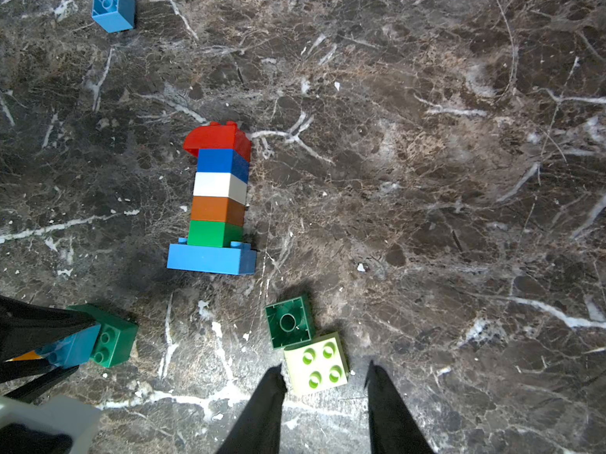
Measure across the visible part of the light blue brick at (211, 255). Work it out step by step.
Actual size ≈ 7.1 cm
Endpoints: (168, 252), (255, 260)
Size in the image = √((255 − 168)² + (260 − 252)²) = 87 px
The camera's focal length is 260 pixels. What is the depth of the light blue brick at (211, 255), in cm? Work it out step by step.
Distance = focal length × actual size ÷ size in the image = 260 × 7.1 ÷ 87 = 21.2 cm
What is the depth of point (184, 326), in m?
0.241
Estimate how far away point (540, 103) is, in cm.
21.3
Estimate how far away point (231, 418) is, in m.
0.224
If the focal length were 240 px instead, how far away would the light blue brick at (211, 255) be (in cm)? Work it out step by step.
Distance = focal length × actual size ÷ size in the image = 240 × 7.1 ÷ 87 = 19.6 cm
